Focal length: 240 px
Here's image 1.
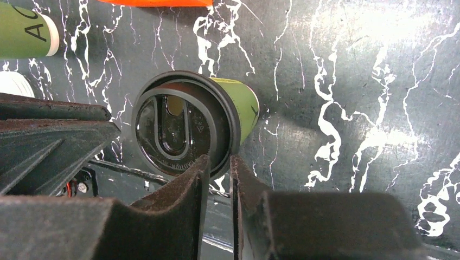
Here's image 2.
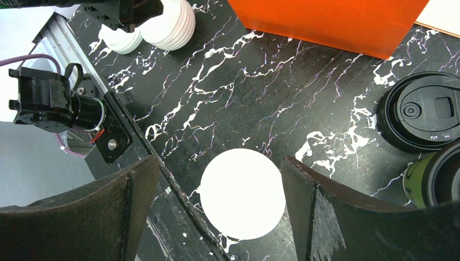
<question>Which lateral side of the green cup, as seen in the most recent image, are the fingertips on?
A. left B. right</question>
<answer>A</answer>
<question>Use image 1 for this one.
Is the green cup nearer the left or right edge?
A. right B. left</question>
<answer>B</answer>
